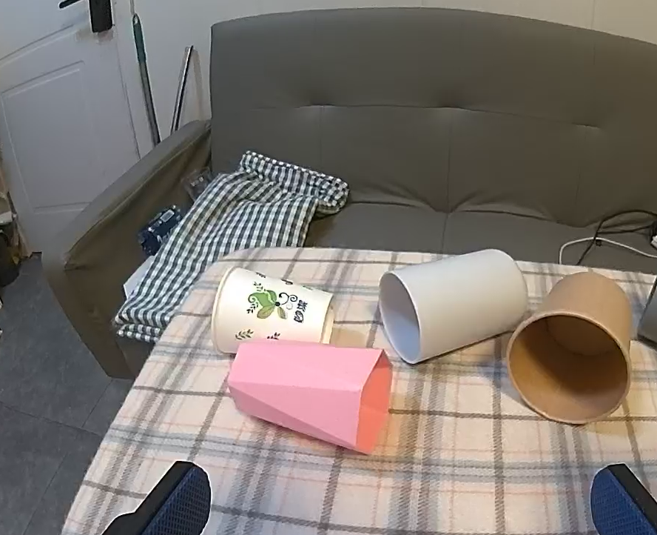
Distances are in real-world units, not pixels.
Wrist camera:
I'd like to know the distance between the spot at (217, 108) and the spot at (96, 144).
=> 57.3 cm.
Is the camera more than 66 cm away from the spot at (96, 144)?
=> Yes.
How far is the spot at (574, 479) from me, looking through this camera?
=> 23.3 cm.
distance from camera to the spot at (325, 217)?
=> 96.9 cm.
